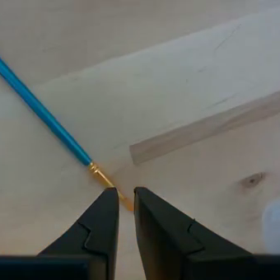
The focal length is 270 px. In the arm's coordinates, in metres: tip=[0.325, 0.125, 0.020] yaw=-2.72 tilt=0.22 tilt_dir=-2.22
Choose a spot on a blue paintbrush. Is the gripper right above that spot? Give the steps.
Blue paintbrush: pixel (15, 80)
Going straight down, the gripper lands at: (110, 172)
Offset right in the picture ~ -0.045 m
Offset up in the picture ~ 0.047 m
Picture right, in the arm's axes = (cos(yaw), sin(yaw)) = (cos(-2.72), sin(-2.72)) = (-0.912, -0.409)
Picture up, in the arm's axes = (-sin(yaw), cos(yaw)) = (0.409, -0.912)
Move = offset right * picture right + offset up * picture up = -0.045 * (-0.912, -0.409) + 0.047 * (0.409, -0.912) = (0.060, -0.024) m
Goal = tip + move = (0.325, 0.125) + (0.060, -0.024) = (0.385, 0.101) m
Length of the move = sqrt(0.060**2 + (-0.024)**2) = 0.065 m
Lined up (within 0.02 m)? 0.065 >= 0.02, so no
